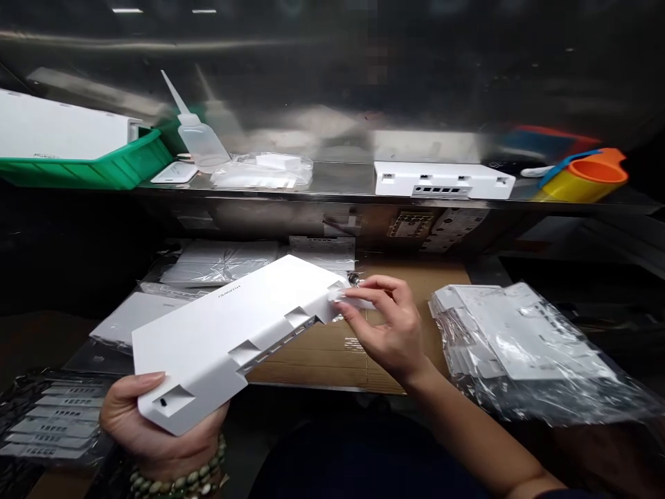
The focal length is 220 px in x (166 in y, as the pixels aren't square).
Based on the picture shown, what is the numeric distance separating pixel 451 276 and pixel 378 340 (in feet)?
1.938

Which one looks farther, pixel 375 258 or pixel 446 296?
pixel 375 258

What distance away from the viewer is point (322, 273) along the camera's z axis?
292mm

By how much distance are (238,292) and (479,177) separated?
442 millimetres

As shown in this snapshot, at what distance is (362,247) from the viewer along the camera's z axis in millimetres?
747

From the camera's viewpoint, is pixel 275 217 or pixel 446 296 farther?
pixel 275 217

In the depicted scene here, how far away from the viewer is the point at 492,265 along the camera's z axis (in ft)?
2.390

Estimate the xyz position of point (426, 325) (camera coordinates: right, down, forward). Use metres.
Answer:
(0.257, 0.277, 0.583)

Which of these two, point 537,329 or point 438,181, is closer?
point 438,181

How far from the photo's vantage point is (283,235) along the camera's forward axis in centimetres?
75.6

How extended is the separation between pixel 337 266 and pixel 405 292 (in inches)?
17.92

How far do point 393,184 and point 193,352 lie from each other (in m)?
0.403

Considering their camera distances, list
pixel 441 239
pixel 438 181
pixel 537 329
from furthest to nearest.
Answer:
pixel 441 239 > pixel 537 329 > pixel 438 181

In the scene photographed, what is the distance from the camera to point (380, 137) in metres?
0.480

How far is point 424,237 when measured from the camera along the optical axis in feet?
2.269

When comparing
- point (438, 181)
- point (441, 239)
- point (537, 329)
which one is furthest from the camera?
point (441, 239)

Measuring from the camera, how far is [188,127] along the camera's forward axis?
38.2 cm

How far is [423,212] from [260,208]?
599mm

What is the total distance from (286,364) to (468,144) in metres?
0.737

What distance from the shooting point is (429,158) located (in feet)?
1.466

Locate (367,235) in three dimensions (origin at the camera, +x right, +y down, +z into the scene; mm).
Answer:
(120, -63, 733)

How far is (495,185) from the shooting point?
0.352 m

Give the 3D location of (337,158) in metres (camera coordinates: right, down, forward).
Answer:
(0.012, -0.267, 0.482)
